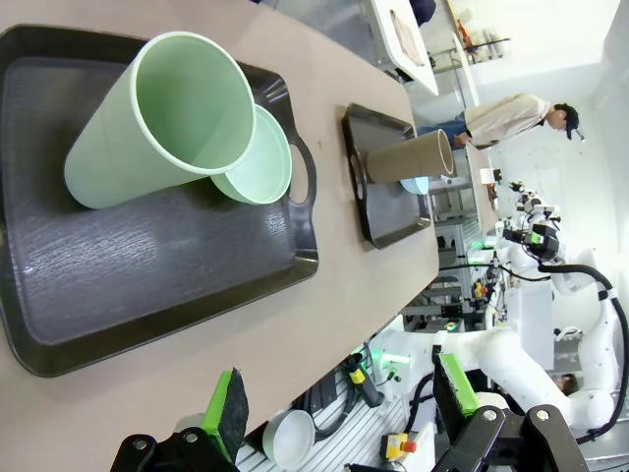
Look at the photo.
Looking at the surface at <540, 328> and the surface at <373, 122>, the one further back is the surface at <540, 328>.
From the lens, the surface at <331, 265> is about 22.4 inches away.
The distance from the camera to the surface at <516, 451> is 3.0 inches.
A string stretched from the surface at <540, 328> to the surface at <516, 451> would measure 103.4 inches.
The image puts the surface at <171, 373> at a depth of 12.4 inches.
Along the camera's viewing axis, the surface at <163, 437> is 11.5 inches out.
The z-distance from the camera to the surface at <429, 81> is 55.8 inches.
